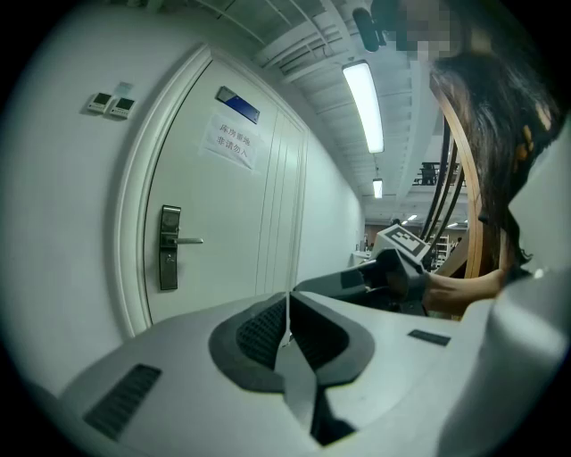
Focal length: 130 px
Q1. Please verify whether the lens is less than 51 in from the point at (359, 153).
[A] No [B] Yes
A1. [A] No

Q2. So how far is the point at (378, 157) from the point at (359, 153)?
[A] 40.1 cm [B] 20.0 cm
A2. [A] 40.1 cm

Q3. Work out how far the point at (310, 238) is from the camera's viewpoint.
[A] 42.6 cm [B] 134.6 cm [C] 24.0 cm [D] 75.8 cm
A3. [B] 134.6 cm

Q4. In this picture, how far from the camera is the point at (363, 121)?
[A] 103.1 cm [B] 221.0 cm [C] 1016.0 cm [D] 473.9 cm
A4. [A] 103.1 cm

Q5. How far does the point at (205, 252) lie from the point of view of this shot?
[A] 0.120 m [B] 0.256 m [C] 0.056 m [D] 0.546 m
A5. [D] 0.546 m

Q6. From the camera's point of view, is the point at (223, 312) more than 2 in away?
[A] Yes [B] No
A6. [A] Yes

